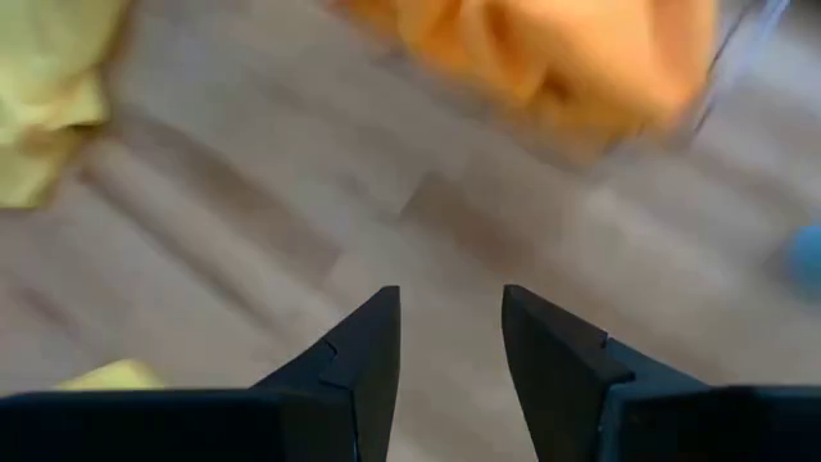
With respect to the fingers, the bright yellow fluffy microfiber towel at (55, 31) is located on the left.
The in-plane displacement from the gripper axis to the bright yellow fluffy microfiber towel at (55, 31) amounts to 11.8 inches to the left and 3.5 inches up.
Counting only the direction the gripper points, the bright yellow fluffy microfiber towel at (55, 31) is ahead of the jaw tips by 10.5 inches.
